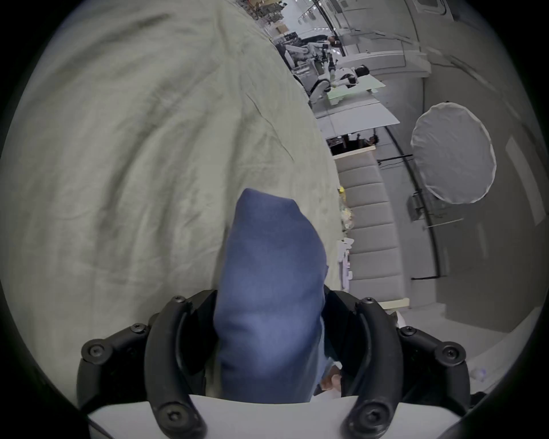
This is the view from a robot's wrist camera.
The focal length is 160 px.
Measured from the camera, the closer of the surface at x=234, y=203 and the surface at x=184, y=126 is the surface at x=184, y=126.
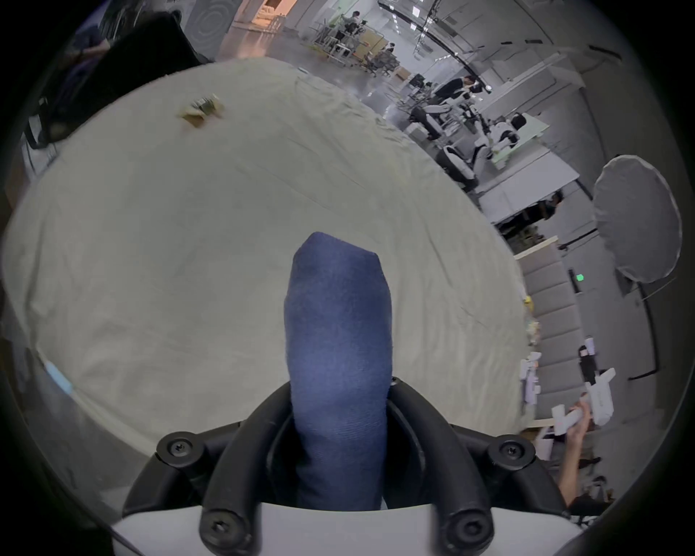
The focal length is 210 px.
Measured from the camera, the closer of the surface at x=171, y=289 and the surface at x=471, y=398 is the surface at x=171, y=289.
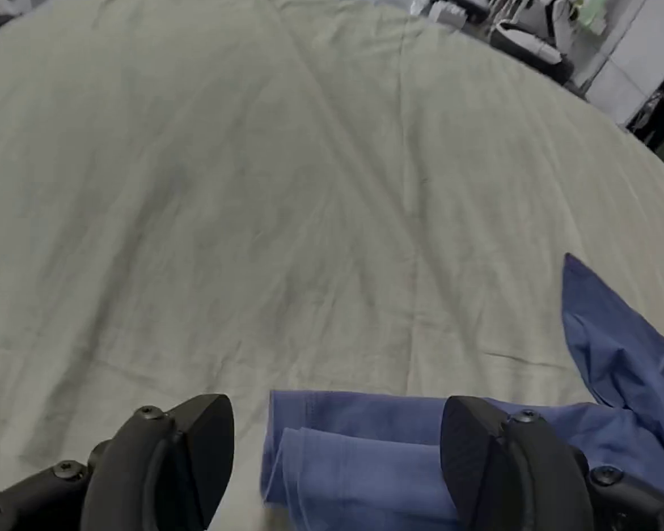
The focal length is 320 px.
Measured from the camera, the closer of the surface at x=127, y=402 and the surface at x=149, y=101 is the surface at x=127, y=402.
